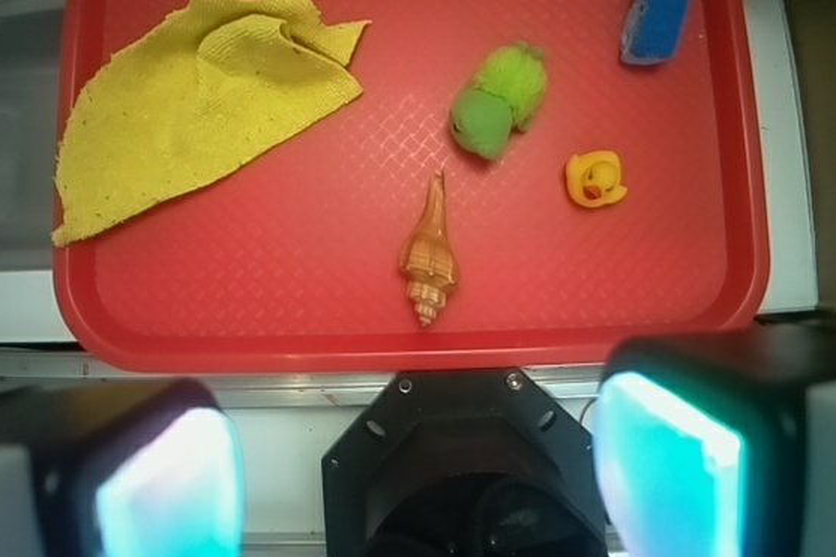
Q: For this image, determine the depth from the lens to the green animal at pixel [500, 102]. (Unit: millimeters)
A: 255 mm
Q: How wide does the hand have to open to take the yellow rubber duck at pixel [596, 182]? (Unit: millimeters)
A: 31 mm
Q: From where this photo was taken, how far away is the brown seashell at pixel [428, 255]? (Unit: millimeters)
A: 260 mm
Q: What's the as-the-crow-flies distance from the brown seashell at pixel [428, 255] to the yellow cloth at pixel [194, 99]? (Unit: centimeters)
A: 16.4 cm
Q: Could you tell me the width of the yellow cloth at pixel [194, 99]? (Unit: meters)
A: 0.089 m
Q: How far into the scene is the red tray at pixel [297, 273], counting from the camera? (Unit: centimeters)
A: 28.3 cm
